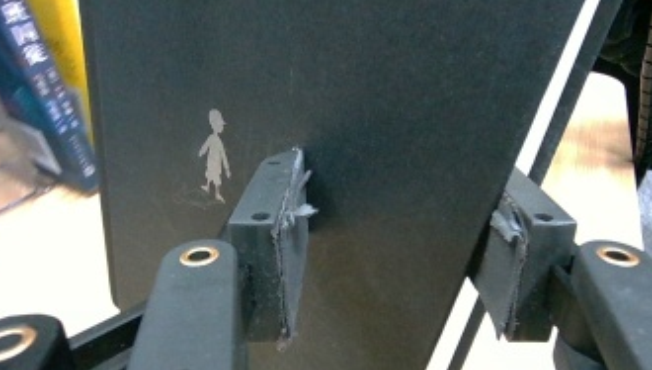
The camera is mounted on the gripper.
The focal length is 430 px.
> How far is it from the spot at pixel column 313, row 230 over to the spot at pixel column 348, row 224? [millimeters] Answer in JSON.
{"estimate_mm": 12}
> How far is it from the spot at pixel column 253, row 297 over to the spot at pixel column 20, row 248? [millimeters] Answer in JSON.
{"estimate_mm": 225}
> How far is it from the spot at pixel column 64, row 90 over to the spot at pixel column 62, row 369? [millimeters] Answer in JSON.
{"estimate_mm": 224}
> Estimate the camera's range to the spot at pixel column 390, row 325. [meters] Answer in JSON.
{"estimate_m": 0.102}
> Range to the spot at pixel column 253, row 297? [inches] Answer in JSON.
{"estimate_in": 3.2}
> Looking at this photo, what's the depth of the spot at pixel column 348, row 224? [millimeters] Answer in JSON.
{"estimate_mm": 104}
